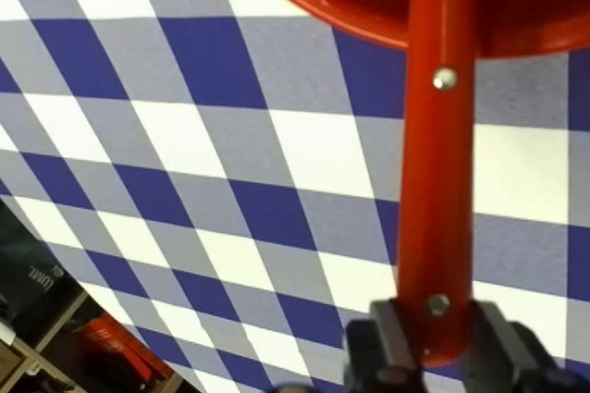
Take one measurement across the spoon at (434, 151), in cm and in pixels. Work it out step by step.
True span: about 1.6 cm
Endpoints: (403, 150), (472, 153)
Span in the image = sqrt((472 - 403)^2 + (153 - 150)^2) = 69 px
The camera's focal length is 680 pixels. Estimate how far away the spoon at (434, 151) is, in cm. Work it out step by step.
Distance = focal length * true span / span in the image = 680 * 1.6 / 69 = 15.8 cm
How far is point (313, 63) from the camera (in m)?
0.26
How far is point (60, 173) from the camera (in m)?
0.42
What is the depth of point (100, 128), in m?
0.36
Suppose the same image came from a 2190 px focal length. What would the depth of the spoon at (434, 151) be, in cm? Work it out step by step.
Distance = focal length * true span / span in the image = 2190 * 1.6 / 69 = 50.8 cm
